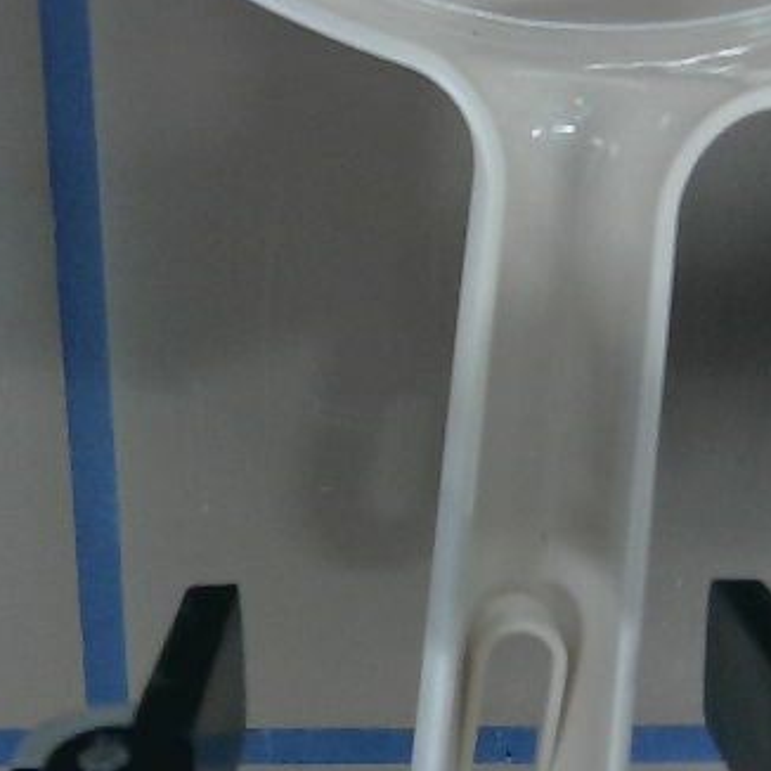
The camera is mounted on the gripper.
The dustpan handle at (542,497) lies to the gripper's right.
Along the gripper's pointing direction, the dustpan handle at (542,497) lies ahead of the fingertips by 1.7 centimeters.
